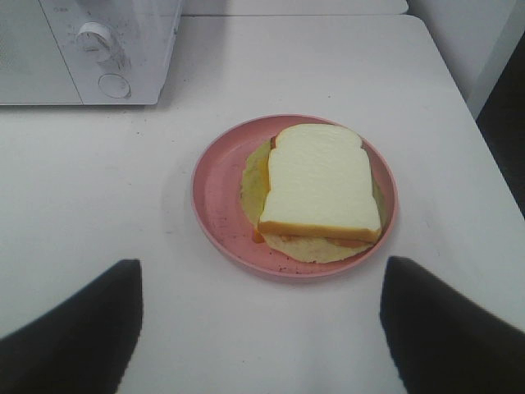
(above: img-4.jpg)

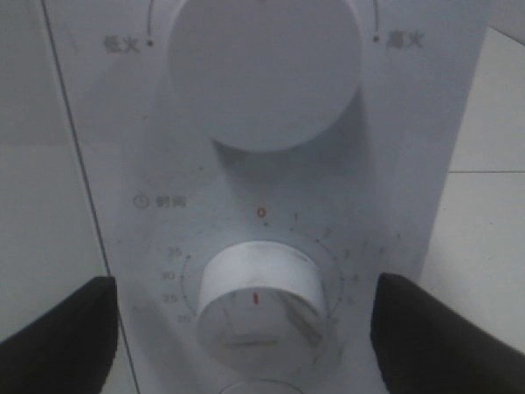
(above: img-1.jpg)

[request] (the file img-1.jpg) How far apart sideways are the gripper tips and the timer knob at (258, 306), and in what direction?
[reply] Right by 0.3 cm
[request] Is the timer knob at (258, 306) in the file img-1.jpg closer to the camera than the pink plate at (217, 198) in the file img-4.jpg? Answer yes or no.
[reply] Yes
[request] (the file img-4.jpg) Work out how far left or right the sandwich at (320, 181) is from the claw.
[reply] Right by 6.2 cm
